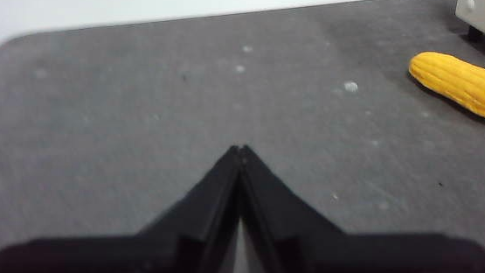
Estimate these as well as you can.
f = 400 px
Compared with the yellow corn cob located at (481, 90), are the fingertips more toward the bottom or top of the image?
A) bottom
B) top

A

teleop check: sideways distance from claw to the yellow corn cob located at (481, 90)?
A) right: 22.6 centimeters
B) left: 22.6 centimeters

A

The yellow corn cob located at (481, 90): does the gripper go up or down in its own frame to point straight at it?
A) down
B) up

A

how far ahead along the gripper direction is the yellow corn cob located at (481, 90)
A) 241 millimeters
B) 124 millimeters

A

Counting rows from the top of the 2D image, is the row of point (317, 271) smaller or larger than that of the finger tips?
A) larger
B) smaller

A

